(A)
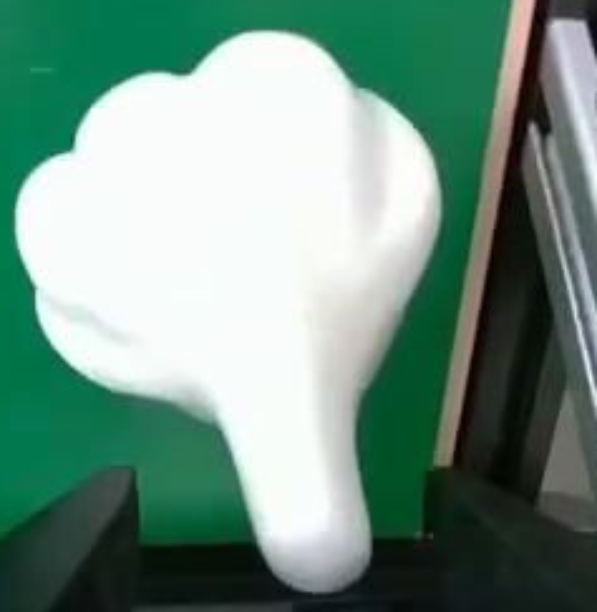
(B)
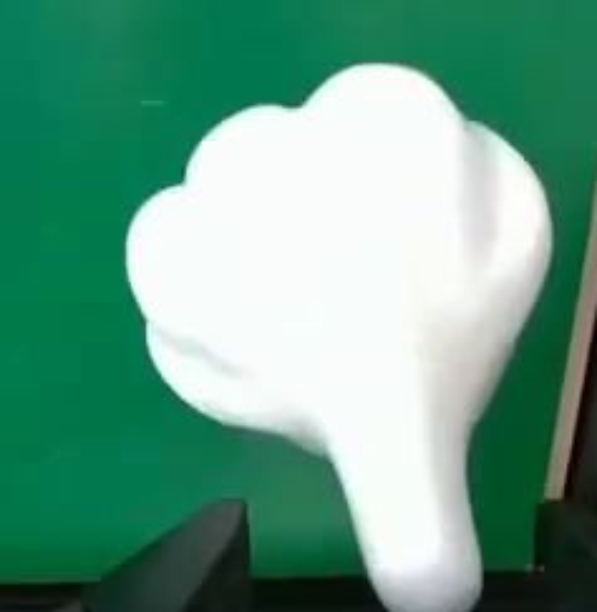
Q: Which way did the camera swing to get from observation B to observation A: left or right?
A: right
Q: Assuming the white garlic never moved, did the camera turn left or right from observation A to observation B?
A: left
